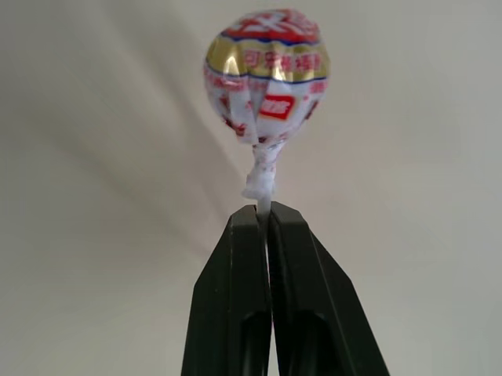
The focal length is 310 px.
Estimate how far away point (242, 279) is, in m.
0.063
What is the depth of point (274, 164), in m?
0.090
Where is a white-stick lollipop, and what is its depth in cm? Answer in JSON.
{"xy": [267, 74], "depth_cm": 7.3}
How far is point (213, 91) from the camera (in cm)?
7.8
